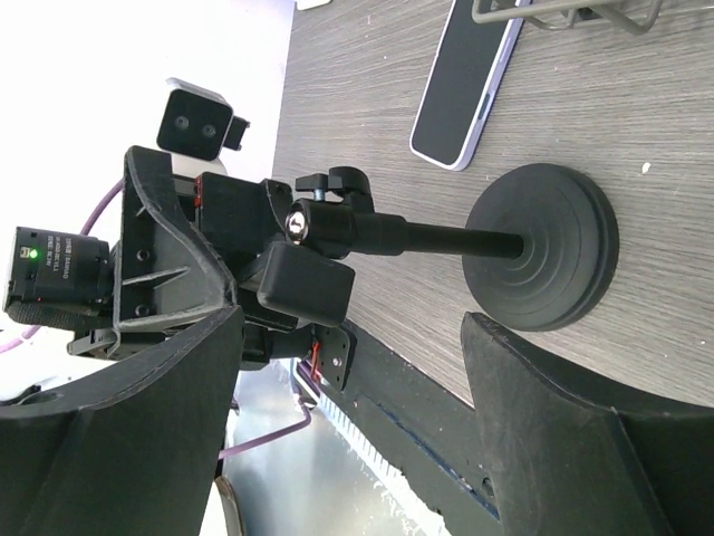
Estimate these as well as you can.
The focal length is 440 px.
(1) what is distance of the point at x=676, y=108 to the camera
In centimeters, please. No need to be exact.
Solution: 23
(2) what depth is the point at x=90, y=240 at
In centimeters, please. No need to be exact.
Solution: 29
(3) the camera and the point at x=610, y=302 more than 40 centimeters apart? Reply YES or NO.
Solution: NO
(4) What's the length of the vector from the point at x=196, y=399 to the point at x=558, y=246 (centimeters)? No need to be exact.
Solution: 23
